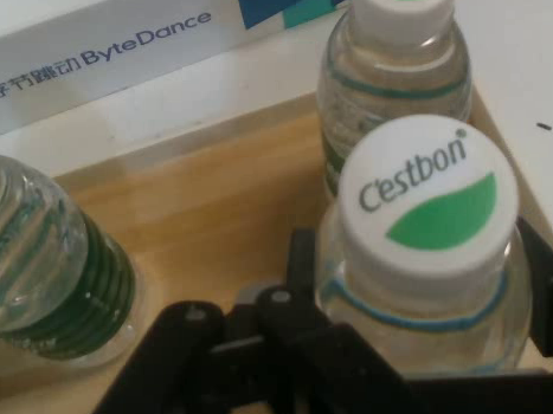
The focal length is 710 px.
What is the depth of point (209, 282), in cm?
37.2
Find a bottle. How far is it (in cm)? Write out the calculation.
Pixel: (397, 58)
Opposite edges: (321, 68), (467, 52)
Apparent span = √((467 - 321)² + (68 - 52)²) = 147 px
Real span ≈ 5.3 cm
Depth = focal length × real span / apparent span = 710 × 5.3 / 147 = 25.6 cm
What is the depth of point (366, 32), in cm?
23.0
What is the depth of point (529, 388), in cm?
11.0
